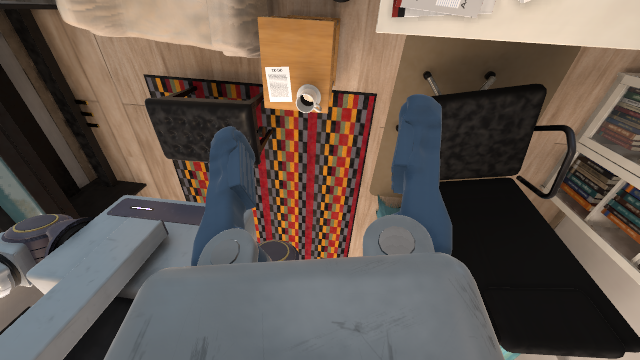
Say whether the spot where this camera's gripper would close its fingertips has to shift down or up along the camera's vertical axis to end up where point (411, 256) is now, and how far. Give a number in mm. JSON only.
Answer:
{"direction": "down", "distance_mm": 40}

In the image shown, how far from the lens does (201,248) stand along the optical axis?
0.261 feet

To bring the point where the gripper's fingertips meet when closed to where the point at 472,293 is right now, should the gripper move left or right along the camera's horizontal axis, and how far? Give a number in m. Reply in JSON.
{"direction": "right", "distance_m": 0.026}

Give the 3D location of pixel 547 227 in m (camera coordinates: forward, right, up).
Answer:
(1.038, 0.963, -0.201)

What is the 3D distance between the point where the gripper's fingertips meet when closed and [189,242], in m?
0.419

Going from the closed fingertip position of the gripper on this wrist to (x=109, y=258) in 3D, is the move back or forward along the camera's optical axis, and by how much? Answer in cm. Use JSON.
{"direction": "forward", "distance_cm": 23.3}

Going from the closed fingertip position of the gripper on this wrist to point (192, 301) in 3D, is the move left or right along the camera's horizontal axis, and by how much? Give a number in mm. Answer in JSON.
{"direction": "left", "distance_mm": 26}

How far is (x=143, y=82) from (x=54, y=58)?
1.892ft

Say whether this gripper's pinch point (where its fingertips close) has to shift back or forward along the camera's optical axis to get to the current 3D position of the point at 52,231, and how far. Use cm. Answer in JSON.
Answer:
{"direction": "forward", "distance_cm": 31.2}

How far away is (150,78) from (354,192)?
5.625 ft

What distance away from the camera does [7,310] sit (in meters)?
1.784

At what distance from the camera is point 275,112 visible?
1.741 meters

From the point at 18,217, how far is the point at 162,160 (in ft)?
2.884

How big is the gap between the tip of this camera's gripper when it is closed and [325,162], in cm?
180.8

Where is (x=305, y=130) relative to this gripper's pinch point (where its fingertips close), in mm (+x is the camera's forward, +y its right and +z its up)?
(1671, -106, 337)

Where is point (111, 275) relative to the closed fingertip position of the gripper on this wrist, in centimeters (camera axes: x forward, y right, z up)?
(21.3, -28.4, -15.5)

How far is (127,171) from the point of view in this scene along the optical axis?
2.230 meters

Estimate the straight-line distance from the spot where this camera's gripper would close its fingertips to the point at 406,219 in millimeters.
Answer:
68

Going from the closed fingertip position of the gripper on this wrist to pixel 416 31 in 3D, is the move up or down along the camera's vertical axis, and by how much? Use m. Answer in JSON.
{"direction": "up", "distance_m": 0.461}

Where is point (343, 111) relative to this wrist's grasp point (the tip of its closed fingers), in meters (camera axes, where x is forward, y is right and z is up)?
(1.559, 0.161, 0.445)
